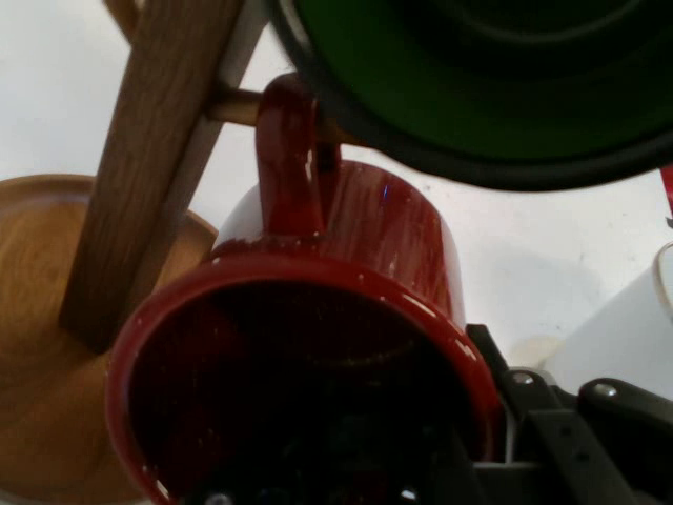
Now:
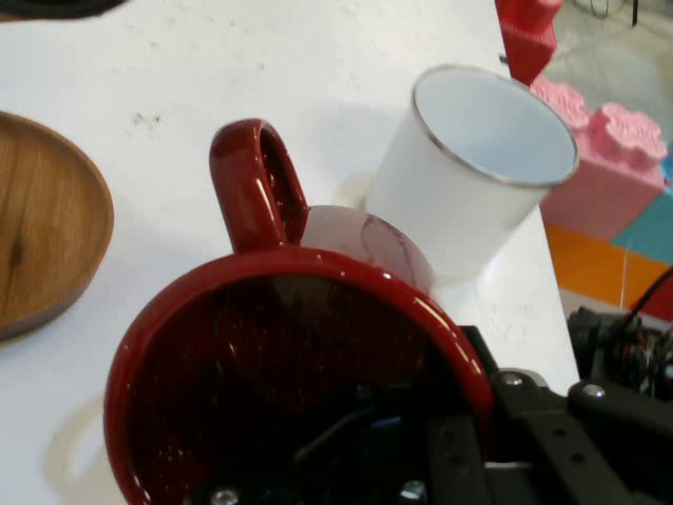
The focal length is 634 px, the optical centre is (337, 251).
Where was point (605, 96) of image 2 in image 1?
out of view
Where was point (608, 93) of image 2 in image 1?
out of view
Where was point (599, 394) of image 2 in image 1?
on the gripper
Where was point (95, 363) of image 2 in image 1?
out of view
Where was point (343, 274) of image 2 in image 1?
moved
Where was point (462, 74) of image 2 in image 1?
out of view
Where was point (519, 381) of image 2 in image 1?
on the gripper
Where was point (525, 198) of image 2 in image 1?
out of view
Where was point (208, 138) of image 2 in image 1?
hidden
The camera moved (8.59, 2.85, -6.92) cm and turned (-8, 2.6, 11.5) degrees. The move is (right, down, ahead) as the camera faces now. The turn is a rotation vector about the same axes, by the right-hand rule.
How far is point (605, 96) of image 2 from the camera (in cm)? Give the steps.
Same point in image 1: out of view, so can't triangulate
Depth ≈ 224.5 cm
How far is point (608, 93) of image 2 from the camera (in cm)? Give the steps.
Same point in image 1: out of view, so can't triangulate
Depth ≈ 227.2 cm
